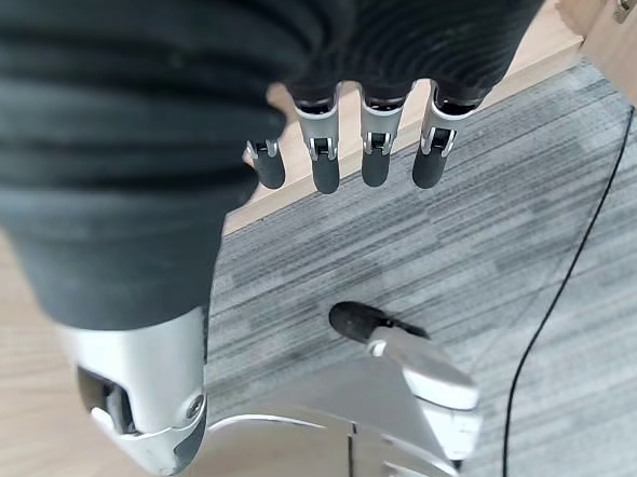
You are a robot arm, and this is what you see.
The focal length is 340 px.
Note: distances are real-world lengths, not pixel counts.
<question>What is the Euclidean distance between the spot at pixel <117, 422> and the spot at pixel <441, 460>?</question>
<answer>19.5 cm</answer>
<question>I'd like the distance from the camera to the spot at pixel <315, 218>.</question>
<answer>68.9 cm</answer>
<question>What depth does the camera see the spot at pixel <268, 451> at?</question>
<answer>17.4 cm</answer>
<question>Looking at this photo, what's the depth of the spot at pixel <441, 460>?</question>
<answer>19.9 cm</answer>
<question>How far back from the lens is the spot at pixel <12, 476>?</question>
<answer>32.2 cm</answer>
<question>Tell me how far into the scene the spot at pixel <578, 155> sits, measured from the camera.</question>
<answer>61.2 cm</answer>
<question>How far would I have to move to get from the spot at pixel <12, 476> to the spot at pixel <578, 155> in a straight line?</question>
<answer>90.6 cm</answer>
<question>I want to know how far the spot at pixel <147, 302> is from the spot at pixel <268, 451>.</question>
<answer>15.4 cm</answer>
